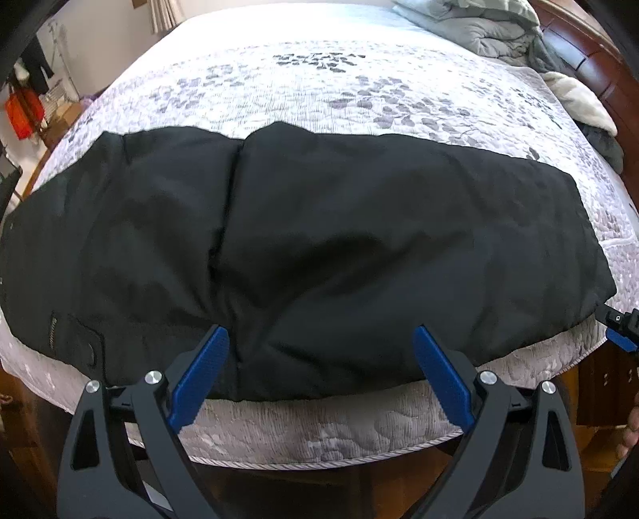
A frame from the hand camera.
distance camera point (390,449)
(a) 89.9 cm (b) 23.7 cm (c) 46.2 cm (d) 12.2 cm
d
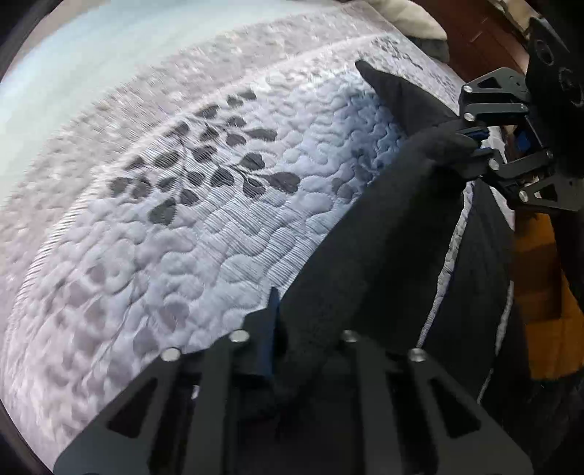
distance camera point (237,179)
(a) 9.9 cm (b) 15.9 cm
b
